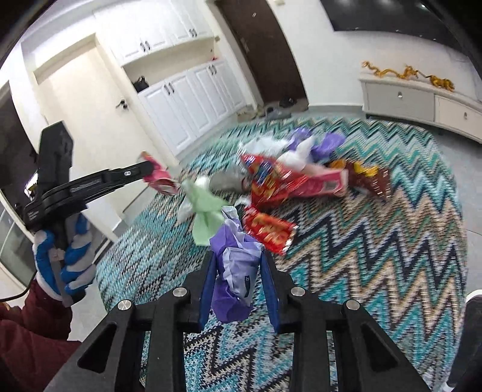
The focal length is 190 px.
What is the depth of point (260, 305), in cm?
16.3
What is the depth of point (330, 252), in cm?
16.8
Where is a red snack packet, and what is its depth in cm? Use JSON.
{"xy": [275, 233], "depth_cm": 20.1}
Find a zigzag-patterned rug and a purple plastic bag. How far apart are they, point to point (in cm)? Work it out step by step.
Zigzag-patterned rug: pixel (379, 256), depth ≈ 13.9 cm
Purple plastic bag: pixel (236, 251), depth ≈ 11.2 cm
Gap in the image plane ≈ 14.0 cm
Depth gap = 13.9 − 11.2 = 2.7 cm
Total distance = √(gap in the image plane² + depth gap²) = √(14.0² + 2.7²) = 14.3 cm
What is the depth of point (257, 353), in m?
0.129
